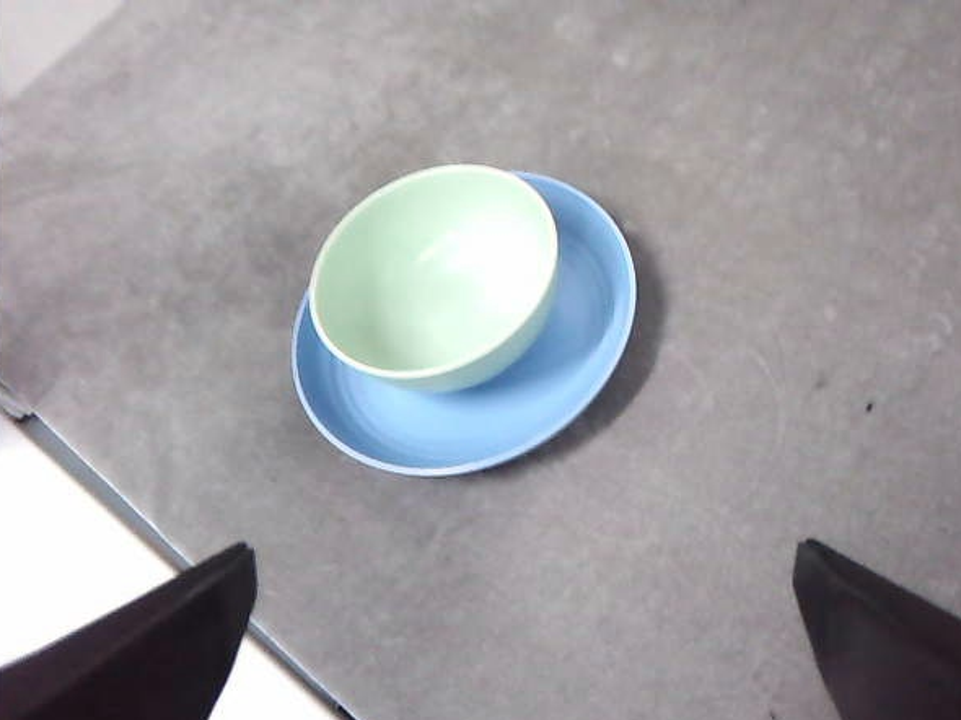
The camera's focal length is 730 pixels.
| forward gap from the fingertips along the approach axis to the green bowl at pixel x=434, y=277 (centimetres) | 32.7 |
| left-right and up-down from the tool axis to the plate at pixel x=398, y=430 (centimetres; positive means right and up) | [-6.9, -9.4] |
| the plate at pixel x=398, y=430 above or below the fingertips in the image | above |
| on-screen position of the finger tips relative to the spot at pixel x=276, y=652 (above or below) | above |
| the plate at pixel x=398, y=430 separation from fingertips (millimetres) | 285 |
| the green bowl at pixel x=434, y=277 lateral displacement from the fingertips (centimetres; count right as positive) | -5.4 |
